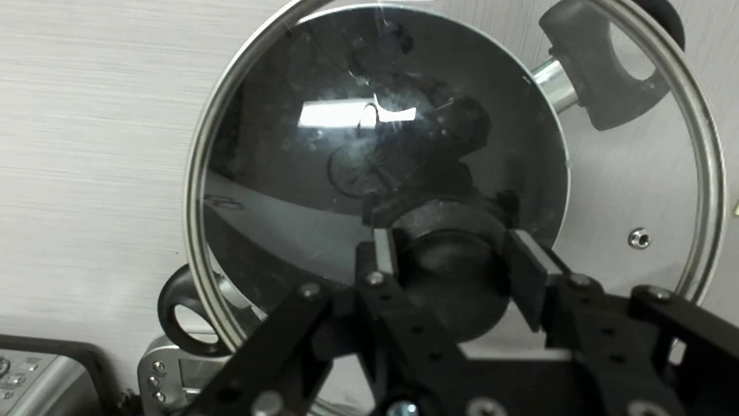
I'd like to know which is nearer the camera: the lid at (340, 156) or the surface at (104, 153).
The lid at (340, 156)

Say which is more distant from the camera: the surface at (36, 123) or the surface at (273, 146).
The surface at (36, 123)

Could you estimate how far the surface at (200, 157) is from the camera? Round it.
Approximately 21cm

